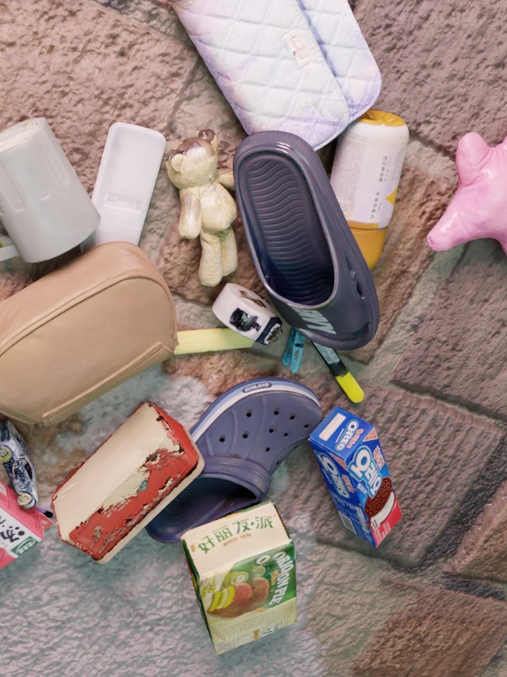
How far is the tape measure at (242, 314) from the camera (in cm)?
90.0
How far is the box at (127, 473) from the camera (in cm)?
93.8
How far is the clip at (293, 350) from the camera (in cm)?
96.4
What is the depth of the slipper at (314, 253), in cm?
84.2
